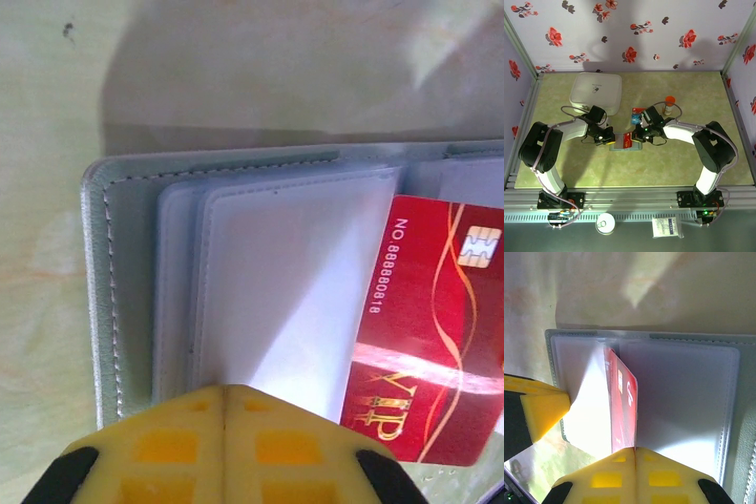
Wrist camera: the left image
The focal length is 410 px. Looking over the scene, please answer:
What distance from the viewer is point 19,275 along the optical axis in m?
0.066

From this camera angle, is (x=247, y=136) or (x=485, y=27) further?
(x=485, y=27)

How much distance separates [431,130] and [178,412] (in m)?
0.100

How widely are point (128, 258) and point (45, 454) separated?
46 millimetres

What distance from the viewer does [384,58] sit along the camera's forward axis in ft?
0.320

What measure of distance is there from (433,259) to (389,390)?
0.042 metres

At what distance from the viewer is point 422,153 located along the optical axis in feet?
0.376

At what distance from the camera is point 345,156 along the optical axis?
98mm

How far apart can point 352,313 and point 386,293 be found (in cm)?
1.1

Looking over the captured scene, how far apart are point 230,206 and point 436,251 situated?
0.205 ft

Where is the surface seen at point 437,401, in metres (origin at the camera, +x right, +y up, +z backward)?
(0.054, -0.044, -0.125)

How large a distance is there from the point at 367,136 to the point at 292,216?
0.116ft

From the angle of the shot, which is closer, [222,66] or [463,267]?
[222,66]

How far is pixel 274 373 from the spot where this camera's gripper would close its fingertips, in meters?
0.014

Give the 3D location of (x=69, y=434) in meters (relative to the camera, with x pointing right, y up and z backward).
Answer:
(-0.038, -0.038, -0.083)

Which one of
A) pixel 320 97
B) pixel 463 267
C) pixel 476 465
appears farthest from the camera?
pixel 476 465

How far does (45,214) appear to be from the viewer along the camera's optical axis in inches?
2.55

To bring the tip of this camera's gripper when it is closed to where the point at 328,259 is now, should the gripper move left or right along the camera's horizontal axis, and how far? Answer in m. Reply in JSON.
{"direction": "right", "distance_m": 0.024}

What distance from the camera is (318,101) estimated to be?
9.1 cm

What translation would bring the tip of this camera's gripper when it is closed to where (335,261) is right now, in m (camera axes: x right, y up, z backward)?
(0.026, 0.028, -0.004)

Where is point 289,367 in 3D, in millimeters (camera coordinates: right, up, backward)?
(9, -29, -104)

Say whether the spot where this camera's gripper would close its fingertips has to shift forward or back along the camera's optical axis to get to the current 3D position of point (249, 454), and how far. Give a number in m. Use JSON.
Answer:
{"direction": "back", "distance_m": 0.032}

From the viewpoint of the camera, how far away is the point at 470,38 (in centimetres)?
11.4

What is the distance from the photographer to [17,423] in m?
0.075

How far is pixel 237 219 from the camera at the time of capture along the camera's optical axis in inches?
3.00

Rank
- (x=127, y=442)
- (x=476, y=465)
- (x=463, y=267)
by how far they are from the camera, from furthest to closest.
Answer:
(x=476, y=465)
(x=463, y=267)
(x=127, y=442)
